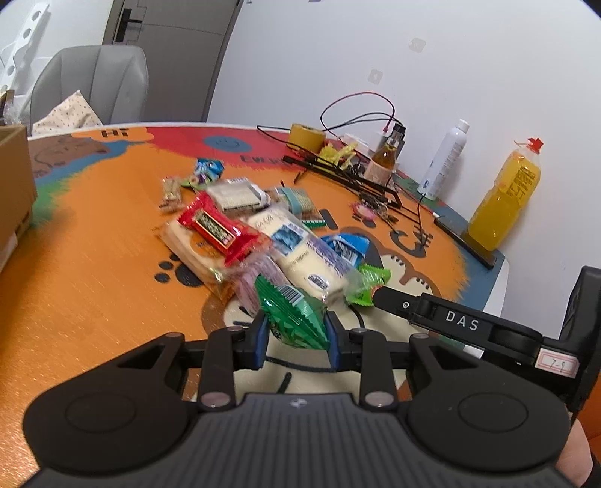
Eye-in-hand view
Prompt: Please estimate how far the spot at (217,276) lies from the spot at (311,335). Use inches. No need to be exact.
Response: Roughly 4 inches

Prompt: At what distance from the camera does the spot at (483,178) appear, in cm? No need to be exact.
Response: Roughly 66 centimeters

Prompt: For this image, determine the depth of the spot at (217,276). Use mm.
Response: Roughly 209 millimeters

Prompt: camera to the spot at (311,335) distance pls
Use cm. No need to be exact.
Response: Roughly 13 centimeters

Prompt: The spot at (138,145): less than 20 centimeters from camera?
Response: No

